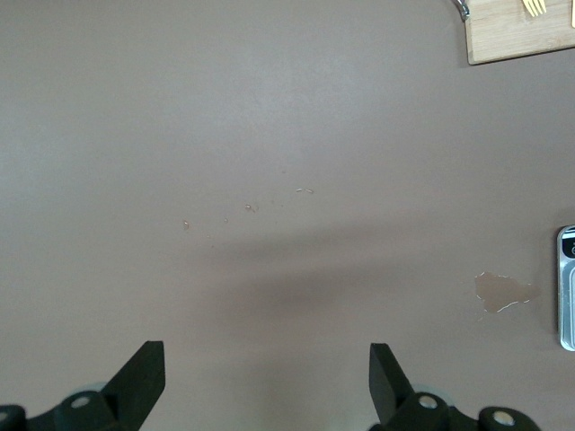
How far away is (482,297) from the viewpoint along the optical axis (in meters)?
0.55

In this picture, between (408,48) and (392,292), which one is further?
(392,292)

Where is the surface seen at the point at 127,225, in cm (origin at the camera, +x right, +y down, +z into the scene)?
(-26.0, 1.0, 55.4)

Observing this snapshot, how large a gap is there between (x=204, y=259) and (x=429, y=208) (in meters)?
0.36

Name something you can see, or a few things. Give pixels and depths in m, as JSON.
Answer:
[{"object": "pale dried stain", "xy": [502, 293], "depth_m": 0.550}]

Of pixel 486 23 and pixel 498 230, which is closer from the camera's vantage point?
pixel 486 23

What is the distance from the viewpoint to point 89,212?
0.55m

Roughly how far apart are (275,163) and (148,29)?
0.874 feet

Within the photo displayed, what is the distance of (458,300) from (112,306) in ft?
1.86

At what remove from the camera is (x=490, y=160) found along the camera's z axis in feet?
1.69

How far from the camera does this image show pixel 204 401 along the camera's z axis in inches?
23.78

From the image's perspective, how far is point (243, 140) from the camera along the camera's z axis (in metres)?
0.52

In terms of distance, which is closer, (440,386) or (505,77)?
(505,77)

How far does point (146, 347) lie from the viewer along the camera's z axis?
0.498 feet

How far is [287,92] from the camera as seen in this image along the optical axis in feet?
1.67

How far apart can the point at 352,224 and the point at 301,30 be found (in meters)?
0.29

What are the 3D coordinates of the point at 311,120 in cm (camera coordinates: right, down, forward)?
(3.1, -14.6, 51.5)

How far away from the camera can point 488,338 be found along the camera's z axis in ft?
1.85
